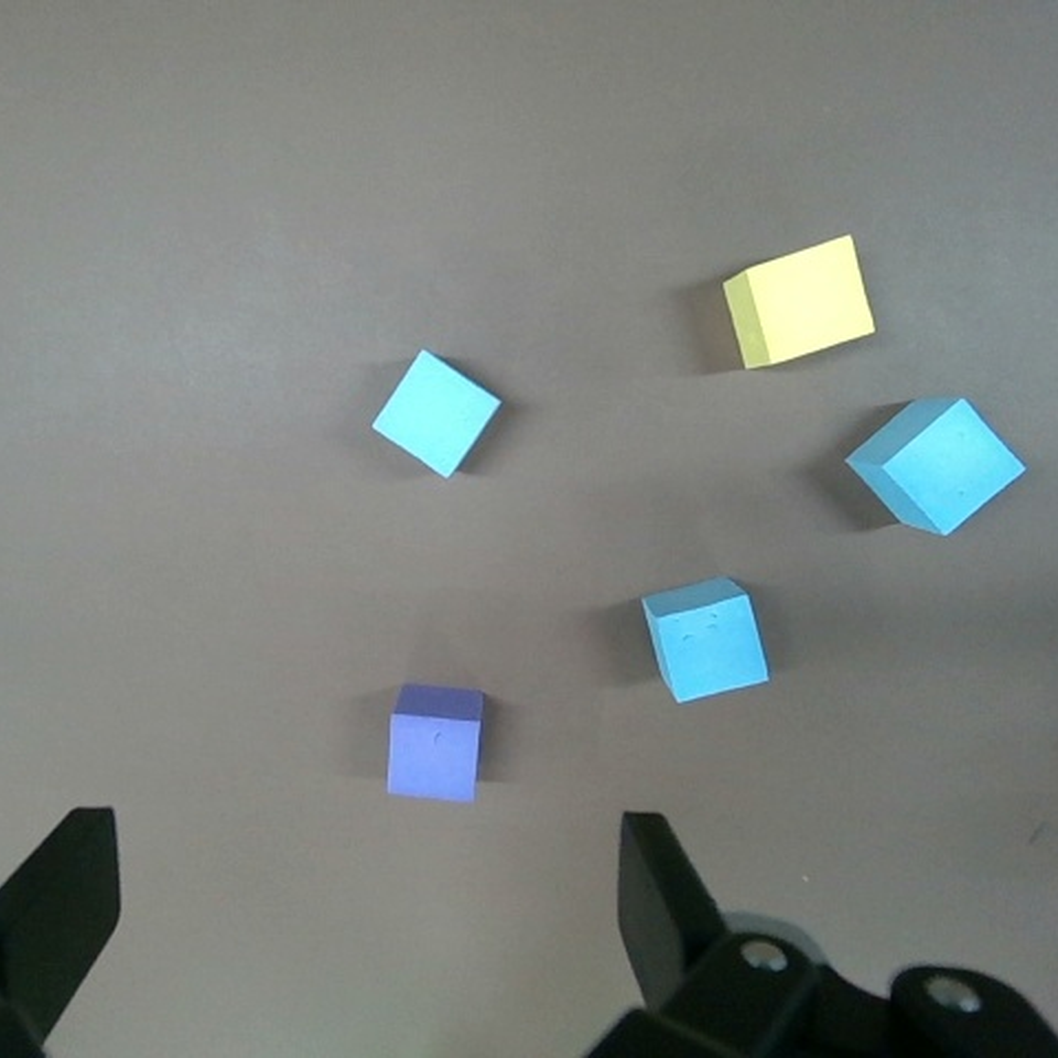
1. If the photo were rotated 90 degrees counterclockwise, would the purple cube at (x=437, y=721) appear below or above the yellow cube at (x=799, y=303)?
below
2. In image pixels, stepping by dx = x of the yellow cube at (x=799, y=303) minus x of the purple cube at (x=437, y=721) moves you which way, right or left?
right
